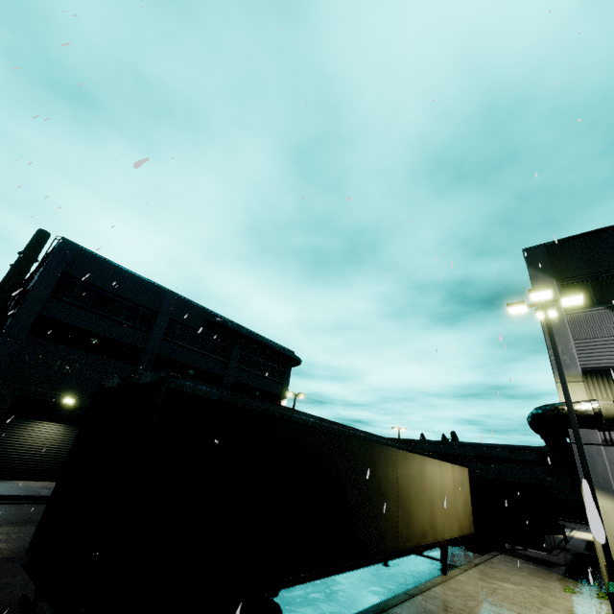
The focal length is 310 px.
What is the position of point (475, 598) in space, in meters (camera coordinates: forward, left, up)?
(8.89, -4.88, -8.43)

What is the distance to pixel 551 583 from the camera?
37.6 ft

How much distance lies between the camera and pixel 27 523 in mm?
11055

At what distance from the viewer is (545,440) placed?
54.0 ft

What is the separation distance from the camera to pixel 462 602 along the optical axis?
840cm

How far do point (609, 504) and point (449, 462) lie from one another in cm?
558

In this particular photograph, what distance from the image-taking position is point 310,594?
8312 mm

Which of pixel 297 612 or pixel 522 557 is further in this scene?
pixel 522 557

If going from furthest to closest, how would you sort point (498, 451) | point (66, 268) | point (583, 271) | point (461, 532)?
point (498, 451) → point (66, 268) → point (583, 271) → point (461, 532)

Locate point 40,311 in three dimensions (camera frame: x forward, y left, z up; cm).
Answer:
(2005, 1738, -28)

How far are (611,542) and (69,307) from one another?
30.4 metres

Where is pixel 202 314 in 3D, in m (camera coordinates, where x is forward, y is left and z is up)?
(29.39, 9.97, -0.69)

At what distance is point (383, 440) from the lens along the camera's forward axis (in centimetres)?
875

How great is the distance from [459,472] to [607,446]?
222 inches

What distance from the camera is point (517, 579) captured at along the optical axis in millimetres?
11352

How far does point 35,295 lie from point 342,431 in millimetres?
22536

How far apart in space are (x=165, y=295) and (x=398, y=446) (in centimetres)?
2357

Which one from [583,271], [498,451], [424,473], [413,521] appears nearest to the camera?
[413,521]

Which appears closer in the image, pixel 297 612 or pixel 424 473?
pixel 297 612

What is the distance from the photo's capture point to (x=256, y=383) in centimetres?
3275

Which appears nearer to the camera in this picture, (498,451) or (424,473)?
(424,473)

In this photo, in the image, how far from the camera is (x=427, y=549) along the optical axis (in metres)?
9.46

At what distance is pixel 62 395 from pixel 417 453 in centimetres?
2195
